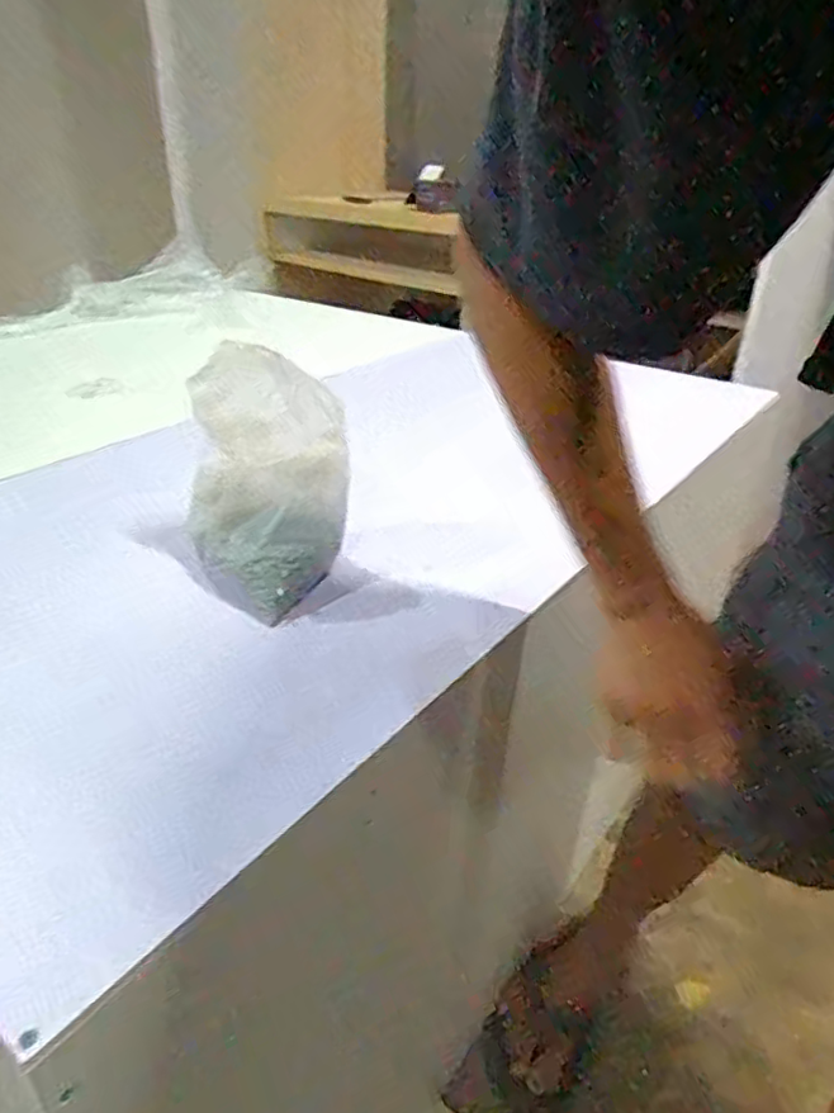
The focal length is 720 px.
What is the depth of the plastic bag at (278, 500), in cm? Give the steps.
Edge pixels: (267, 348), (267, 624)
True size ~ 21.7 cm
Apparent size = 624 - 348 = 276 px
Depth = focal length * true size / apparent size = 720 * 21.7 / 276 = 56.6 cm
